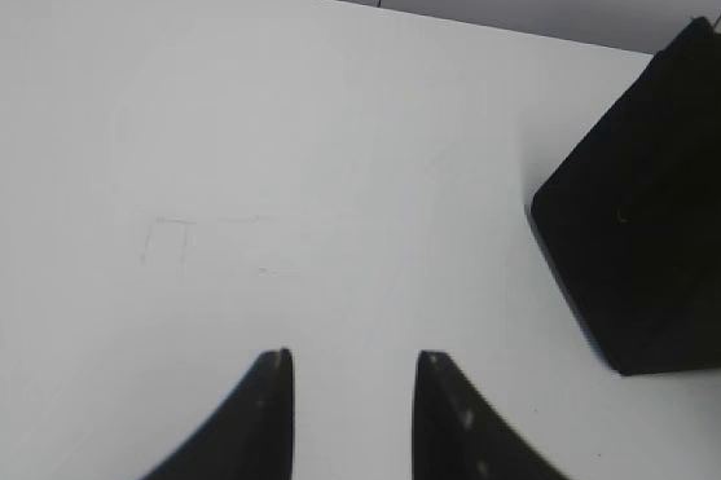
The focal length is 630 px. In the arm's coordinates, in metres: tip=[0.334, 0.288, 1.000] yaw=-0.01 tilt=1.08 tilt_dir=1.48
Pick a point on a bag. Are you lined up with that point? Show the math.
Bag: at (659, 221)
Where the gripper would land if it went straight down: below the image
Offset right in the image ≈ 0.187 m
Offset up in the image ≈ 0.180 m
Image right, in the arm's axes = (cos(yaw), sin(yaw)) = (cos(-0.01), sin(-0.01)) = (1.000, -0.010)
Image up, in the arm's axes = (-sin(yaw), cos(yaw)) = (0.010, 1.000)
Move = offset right * image right + offset up * image up = 0.187 * (1.000, -0.010) + 0.180 * (0.010, 1.000) = (0.189, 0.178) m
New position = tip + move = (0.334, 0.288) + (0.189, 0.178) = (0.523, 0.466) m
Length of the move = sqrt(0.189^2 + 0.178^2) = 0.260 m
Lined up (within 0.02 m)? 0.260 >= 0.02, so no
